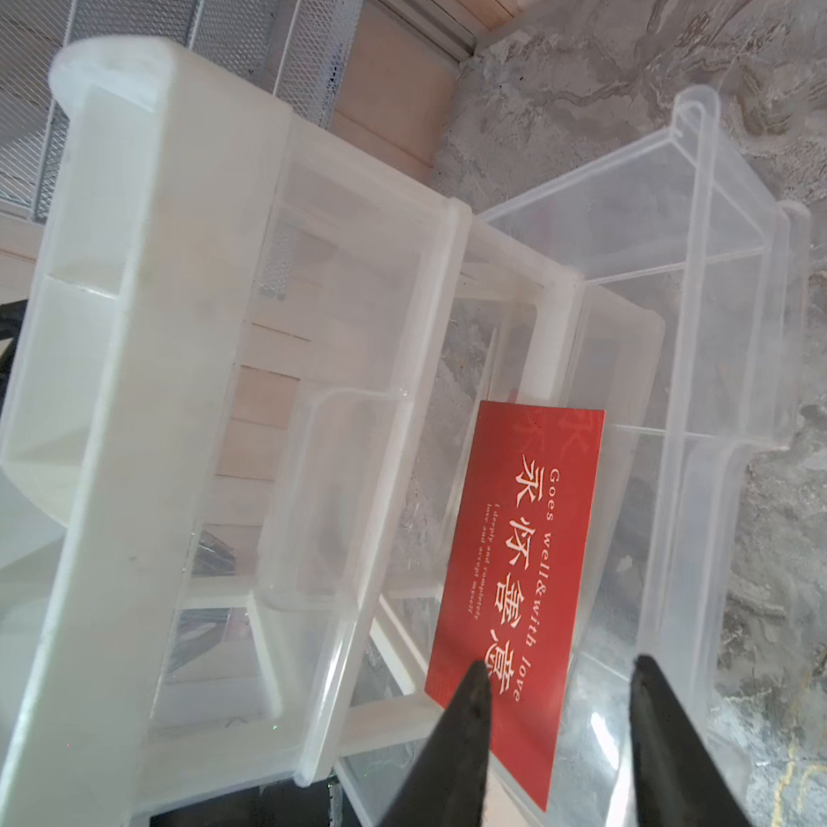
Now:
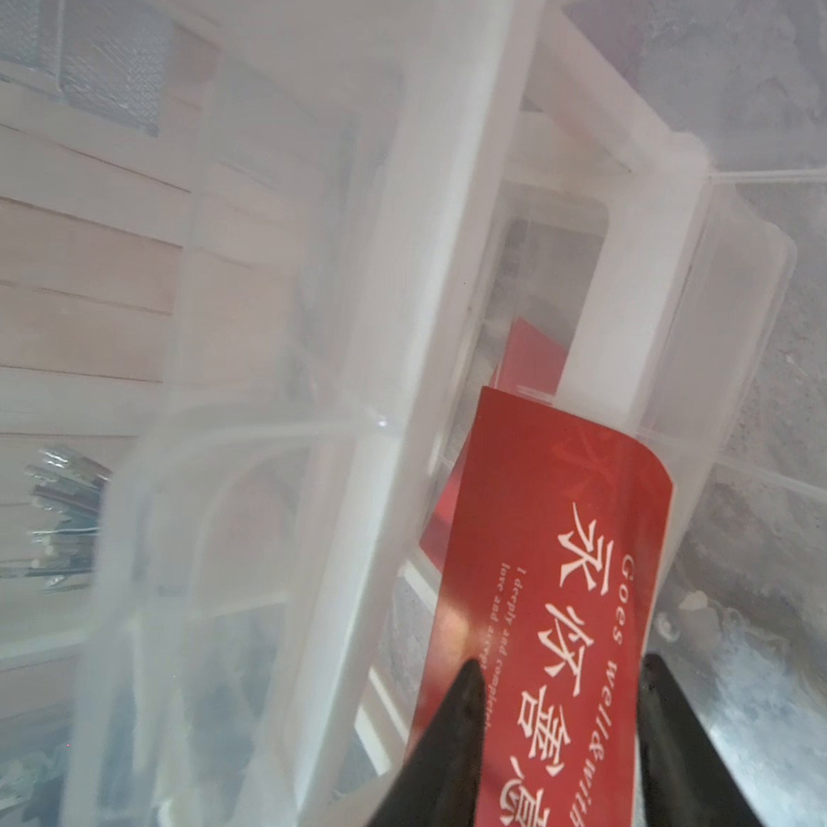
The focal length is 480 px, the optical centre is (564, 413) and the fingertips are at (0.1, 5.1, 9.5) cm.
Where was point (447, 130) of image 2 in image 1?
[428, 279]
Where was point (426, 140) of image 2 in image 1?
[421, 284]
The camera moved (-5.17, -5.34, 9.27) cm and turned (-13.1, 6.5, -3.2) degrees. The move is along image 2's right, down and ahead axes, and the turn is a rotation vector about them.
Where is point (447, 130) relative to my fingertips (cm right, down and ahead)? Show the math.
Same point in image 1: (428, 279)
Lens distortion: small
With the camera's turn undone = (428, 279) rotated by (13.1, -6.5, 3.2) degrees = (361, 131)
Disparity in x = 361 - 447 = -86 px
Pixels from centre = 361 - 564 = -203 px
Depth = (focal length * move right - pixels from centre * move ahead) / disparity = (480 * (-5.17) - (-203) * 9.27) / (-86) = (-2481.6 - (-1881.81)) / (-86) = -599.79 / (-86) = 7.0 cm
Right of the camera ≈ -1.7 cm
Down from the camera ≈ -3.8 cm
Offset = (right, down, depth) - fingertips = (-1.7, -3.8, 7.0) - (0.1, 5.1, 9.5) = (-1.8, -8.9, -2.5) cm
Between the fingers? no
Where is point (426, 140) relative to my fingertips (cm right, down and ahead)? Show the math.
Same point in image 1: (421, 284)
Lens distortion: small
With the camera's turn undone = (421, 284) rotated by (13.1, -6.5, 3.2) degrees = (353, 136)
Disparity in x = 353 - 426 = -73 px
Pixels from centre = 353 - 564 = -211 px
Depth = (focal length * move right - pixels from centre * move ahead) / disparity = (480 * (-5.17) - (-211) * 9.27) / (-73) = (-2481.6 - (-1955.97)) / (-73) = -525.63 / (-73) = 7.2 cm
Right of the camera ≈ -2.0 cm
Down from the camera ≈ -3.8 cm
Offset = (right, down, depth) - fingertips = (-2.0, -3.8, 7.2) - (0.1, 5.1, 9.5) = (-2.1, -8.9, -2.3) cm
Between the fingers? no
